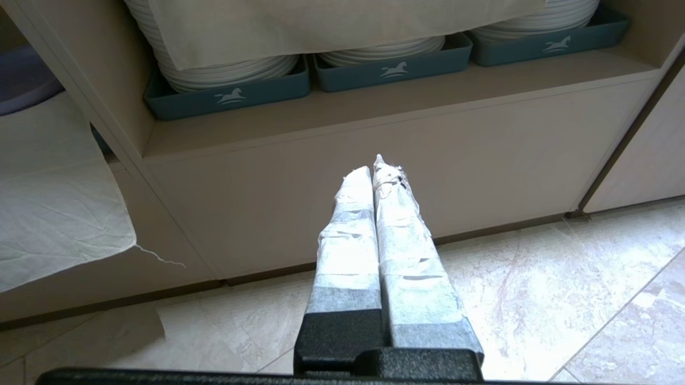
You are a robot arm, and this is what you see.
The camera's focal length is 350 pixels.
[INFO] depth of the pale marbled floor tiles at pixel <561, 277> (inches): 28.3
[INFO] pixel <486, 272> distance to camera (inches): 29.4
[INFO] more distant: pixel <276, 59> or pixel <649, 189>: pixel <649, 189>
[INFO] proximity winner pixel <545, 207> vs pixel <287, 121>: pixel <287, 121>
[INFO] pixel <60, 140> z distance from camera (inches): 18.7
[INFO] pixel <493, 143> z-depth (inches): 22.9
